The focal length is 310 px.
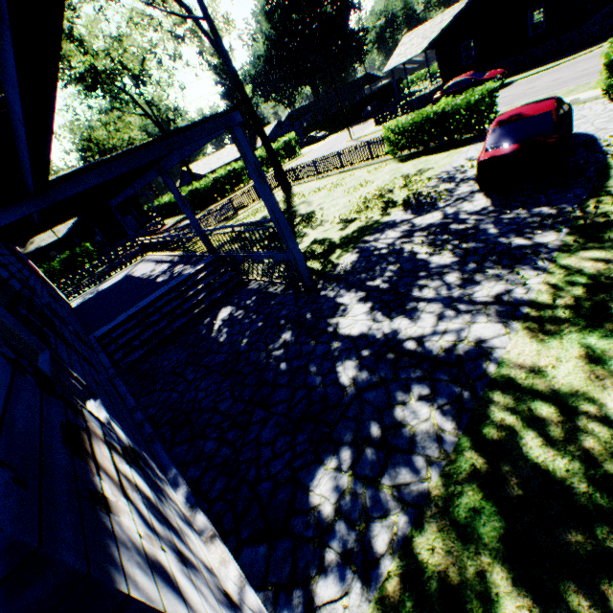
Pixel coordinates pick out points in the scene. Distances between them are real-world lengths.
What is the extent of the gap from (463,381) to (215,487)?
384 centimetres

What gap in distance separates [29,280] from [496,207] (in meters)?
12.0

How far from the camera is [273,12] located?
216ft

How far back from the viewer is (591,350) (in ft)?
12.6

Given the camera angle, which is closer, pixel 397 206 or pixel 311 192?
pixel 397 206

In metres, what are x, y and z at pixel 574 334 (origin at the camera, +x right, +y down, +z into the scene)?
(3.58, 0.38, 4.10)

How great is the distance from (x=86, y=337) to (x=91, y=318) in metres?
3.65

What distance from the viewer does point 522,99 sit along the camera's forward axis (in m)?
16.5

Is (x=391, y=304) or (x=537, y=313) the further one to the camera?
(x=391, y=304)

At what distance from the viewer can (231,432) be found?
5.22m

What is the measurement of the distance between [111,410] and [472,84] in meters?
29.5

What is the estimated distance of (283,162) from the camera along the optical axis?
148 ft

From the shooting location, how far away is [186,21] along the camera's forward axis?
22297 mm

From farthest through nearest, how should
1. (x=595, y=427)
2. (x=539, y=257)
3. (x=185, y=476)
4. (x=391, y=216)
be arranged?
(x=391, y=216), (x=539, y=257), (x=185, y=476), (x=595, y=427)

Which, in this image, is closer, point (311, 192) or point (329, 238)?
point (329, 238)

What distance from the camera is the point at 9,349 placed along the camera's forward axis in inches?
93.4

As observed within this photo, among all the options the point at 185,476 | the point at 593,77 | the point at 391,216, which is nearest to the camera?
the point at 185,476

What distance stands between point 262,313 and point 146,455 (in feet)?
17.0

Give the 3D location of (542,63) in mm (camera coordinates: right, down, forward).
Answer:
(17404, -17898, 22594)

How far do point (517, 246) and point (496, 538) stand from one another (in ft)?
17.6

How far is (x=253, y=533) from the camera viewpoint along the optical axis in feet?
12.2

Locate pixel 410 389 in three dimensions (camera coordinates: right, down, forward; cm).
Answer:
(151, 120, 445)

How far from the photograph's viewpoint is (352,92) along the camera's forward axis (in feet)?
216
